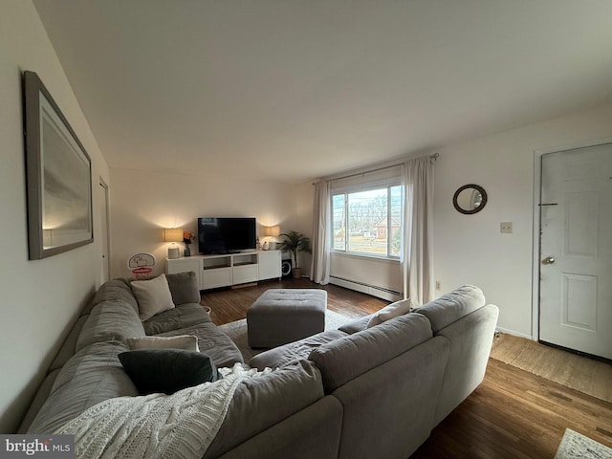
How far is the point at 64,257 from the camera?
4.62 ft

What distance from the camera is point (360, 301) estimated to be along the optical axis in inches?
154

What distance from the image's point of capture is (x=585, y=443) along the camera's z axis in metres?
1.40

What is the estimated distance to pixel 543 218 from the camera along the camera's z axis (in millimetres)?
2463

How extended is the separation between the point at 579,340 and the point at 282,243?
469 centimetres

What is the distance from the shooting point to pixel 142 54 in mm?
1388

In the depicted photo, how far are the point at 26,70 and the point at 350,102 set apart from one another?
1838 millimetres

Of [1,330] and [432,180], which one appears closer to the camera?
[1,330]

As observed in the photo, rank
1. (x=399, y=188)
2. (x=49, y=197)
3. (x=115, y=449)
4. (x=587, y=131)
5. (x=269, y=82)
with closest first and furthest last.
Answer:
(x=115, y=449) < (x=49, y=197) < (x=269, y=82) < (x=587, y=131) < (x=399, y=188)

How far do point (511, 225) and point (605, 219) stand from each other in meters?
0.66

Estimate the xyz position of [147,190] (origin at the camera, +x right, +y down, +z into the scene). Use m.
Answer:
(-2.85, -0.70, 4.31)

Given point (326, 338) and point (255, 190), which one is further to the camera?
point (255, 190)

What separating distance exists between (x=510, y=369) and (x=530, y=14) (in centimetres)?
256

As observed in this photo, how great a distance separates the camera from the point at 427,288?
329 centimetres

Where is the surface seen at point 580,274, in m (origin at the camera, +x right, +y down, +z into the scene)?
(2.61, 0.43, 2.28)

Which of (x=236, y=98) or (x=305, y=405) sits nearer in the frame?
(x=305, y=405)

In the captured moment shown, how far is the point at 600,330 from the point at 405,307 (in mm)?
2036

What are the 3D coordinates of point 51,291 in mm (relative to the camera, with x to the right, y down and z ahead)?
(-1245, 301, 1171)

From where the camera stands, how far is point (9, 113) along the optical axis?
83 cm

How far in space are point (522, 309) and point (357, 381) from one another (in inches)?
108

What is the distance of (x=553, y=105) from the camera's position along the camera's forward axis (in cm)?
210

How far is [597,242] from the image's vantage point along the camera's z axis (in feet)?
7.16

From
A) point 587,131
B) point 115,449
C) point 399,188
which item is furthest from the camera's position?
point 399,188
